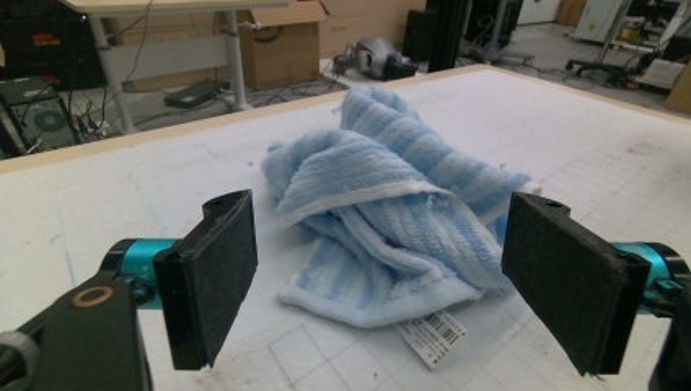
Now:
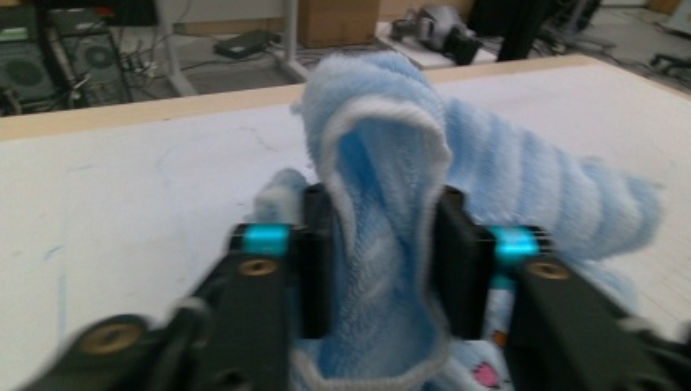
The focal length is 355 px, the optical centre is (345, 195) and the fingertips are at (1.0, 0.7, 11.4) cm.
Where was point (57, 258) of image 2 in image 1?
[60, 241]
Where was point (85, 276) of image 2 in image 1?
[84, 249]
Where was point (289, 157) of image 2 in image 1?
[233, 159]
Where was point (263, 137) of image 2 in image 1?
[212, 149]
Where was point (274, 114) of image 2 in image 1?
[221, 133]
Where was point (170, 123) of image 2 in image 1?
[134, 148]
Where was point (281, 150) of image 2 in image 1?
[227, 156]
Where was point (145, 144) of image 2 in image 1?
[116, 166]
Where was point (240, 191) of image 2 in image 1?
[197, 185]
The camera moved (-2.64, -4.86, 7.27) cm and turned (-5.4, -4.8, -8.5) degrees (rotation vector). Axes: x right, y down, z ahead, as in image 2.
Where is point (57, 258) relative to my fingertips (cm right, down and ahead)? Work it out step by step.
In image 1: (60, 241)
Lens distortion: small
Without the rotation = (60, 241) rotated by (5.4, 4.8, 8.5) degrees = (105, 168)
Parallax in y = 168 - 258 = -90 px
Pixels from centre = 168 - 195 = -27 px
Depth = (focal length · move down - pixels from centre · move ahead) / parallax = (355 · (-4.86) - (-27) · 7.27) / (-90) = (-1725.3 - (-196.29)) / (-90) = -1529.01 / (-90) = 17.0 cm
Right of the camera ≈ -14.0 cm
Down from the camera ≈ 3.0 cm
Offset = (right, down, depth) - fingertips = (-14.0, 3.0, 17.0) - (1.0, 0.7, 11.4) = (-15.0, 2.3, 5.6) cm
Between the fingers? no
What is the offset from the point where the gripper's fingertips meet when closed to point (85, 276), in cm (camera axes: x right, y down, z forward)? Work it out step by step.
In image 1: (84, 249)
Lens distortion: small
Without the rotation = (84, 249) rotated by (5.4, 4.8, 8.5) degrees = (126, 179)
Parallax in y = 179 - 276 = -97 px
Pixels from centre = 179 - 195 = -16 px
Depth = (focal length · move down - pixels from centre · move ahead) / parallax = (355 · (-4.86) - (-16) · 7.27) / (-97) = (-1725.3 - (-116.32)) / (-97) = -1608.98 / (-97) = 16.6 cm
Right of the camera = (x - centre x) · depth / focal length = (85 - 345) · 16.6 / 355 = -12.2 cm
Down from the camera = (y - centre y) · depth / focal length = (276 - 195) · 16.6 / 355 = 3.8 cm
Offset = (right, down, depth) - fingertips = (-12.2, 3.8, 16.6) - (1.0, 0.7, 11.4) = (-13.2, 3.1, 5.2) cm
Between the fingers? no
